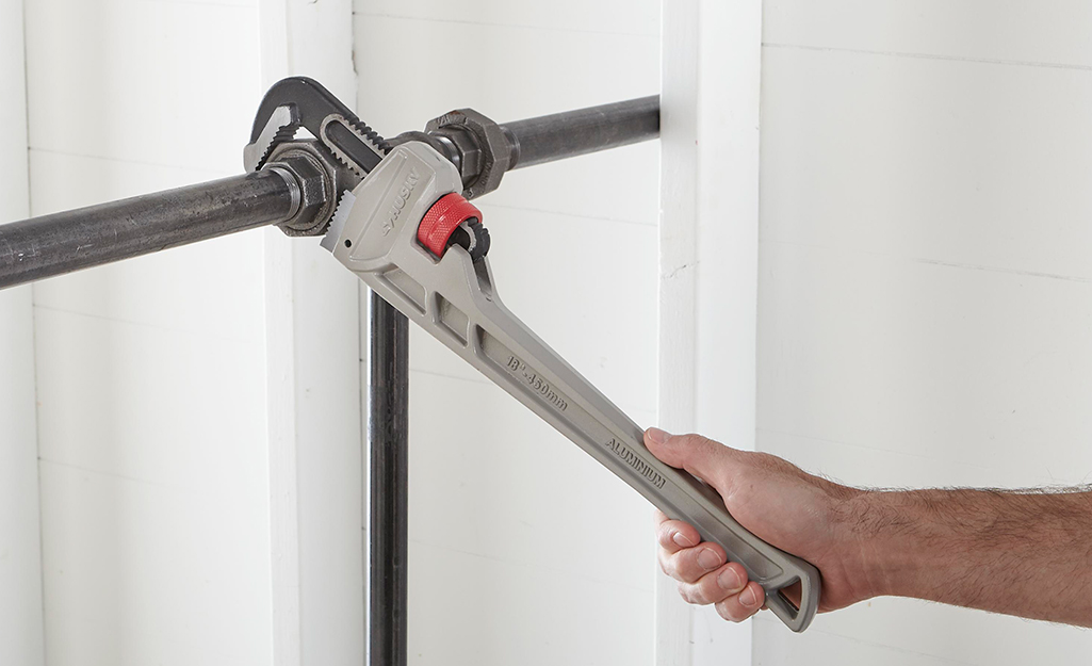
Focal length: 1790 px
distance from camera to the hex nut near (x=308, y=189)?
106.8 cm
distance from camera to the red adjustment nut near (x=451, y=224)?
104.7 cm
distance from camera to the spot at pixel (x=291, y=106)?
109.6 cm
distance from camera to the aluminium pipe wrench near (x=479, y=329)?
106.5 cm
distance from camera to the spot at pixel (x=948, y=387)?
147.8 cm
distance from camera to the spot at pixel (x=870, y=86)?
146.5 cm
